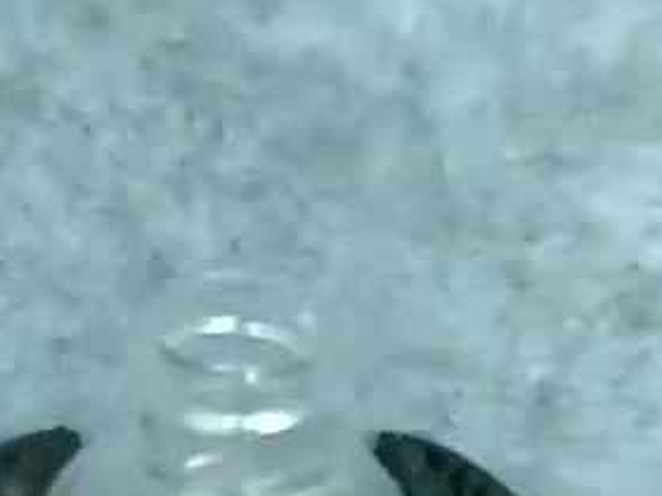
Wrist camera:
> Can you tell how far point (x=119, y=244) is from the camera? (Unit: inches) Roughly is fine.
4 inches.
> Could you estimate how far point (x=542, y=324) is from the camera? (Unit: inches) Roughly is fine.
4 inches.
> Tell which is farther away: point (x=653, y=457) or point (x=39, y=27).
Point (x=653, y=457).
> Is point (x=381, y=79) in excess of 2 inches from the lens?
Yes.
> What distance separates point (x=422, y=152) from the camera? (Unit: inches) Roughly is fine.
4 inches.
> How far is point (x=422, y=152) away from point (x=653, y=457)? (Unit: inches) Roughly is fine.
2 inches.
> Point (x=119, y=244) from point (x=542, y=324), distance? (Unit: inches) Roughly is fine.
2 inches.
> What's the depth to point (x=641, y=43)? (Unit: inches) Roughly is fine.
4 inches.
